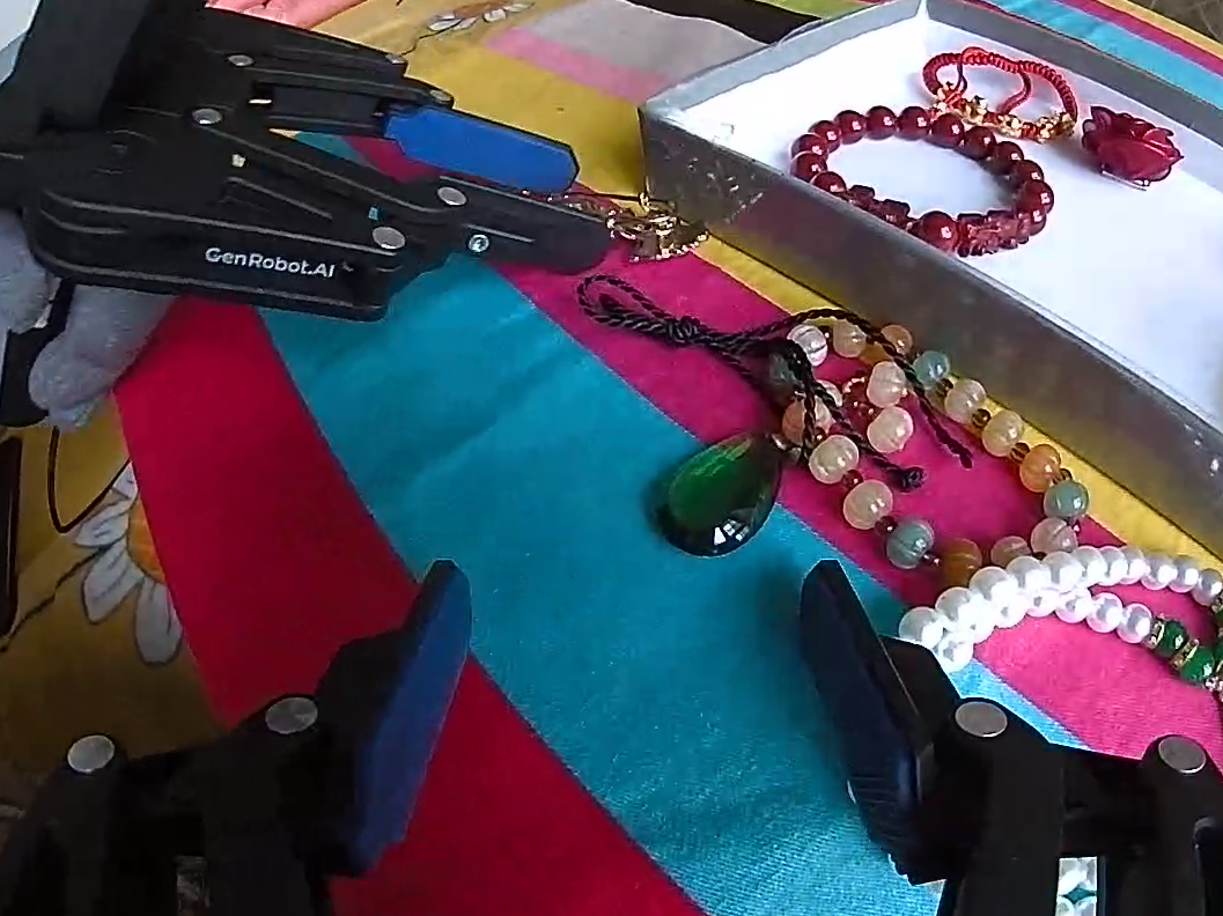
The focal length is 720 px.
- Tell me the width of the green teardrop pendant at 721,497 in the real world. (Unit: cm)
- 2 centimeters
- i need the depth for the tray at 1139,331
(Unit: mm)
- 154 millimeters
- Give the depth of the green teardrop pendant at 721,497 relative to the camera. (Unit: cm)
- 14 centimeters
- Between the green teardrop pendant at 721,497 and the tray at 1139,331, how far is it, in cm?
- 12 centimeters
